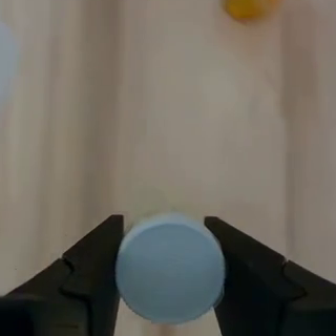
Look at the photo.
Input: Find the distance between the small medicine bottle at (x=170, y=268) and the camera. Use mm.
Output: 80 millimetres.
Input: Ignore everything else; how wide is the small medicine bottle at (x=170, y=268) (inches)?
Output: 1.0 inches.
